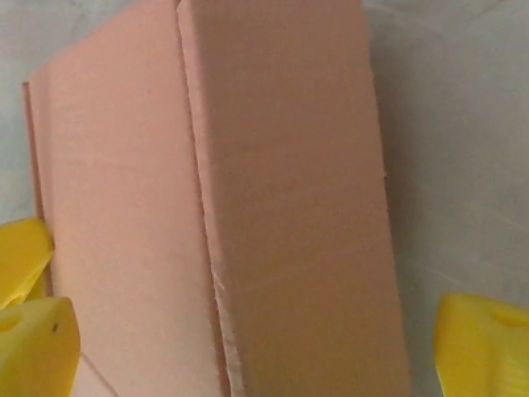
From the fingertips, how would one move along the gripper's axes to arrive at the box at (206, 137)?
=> 1 centimeter left; 3 centimeters up; 0 centimeters forward.
